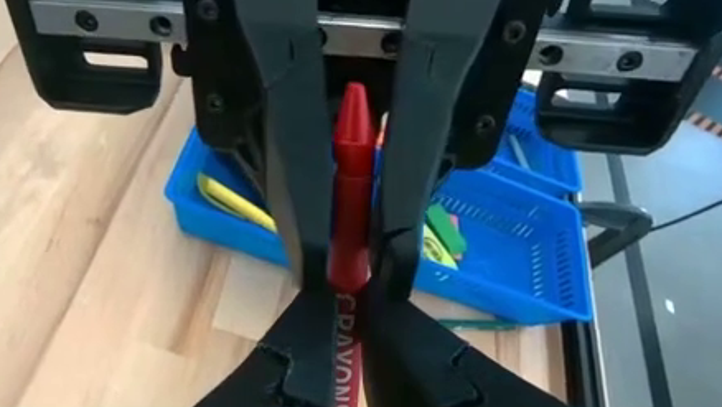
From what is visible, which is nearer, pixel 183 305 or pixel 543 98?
pixel 543 98

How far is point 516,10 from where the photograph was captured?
126 mm

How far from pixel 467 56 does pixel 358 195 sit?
1.54 inches

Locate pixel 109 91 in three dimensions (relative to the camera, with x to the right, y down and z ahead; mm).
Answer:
(-76, -34, 155)

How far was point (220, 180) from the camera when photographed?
0.422 meters

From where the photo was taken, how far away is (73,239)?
14.01 inches

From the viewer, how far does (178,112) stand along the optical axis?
450mm

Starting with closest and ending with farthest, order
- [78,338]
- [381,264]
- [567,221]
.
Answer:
[381,264] → [78,338] → [567,221]

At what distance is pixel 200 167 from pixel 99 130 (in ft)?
0.287

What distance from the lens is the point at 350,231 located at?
0.337ft

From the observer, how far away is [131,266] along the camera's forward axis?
36.3cm

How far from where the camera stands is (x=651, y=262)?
6.431ft

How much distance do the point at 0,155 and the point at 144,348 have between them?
0.596 ft

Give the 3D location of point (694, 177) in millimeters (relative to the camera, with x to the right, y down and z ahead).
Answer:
(1381, -109, 2392)

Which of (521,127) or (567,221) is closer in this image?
(567,221)

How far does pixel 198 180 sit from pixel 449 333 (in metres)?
0.356

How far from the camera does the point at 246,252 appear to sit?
0.400 m
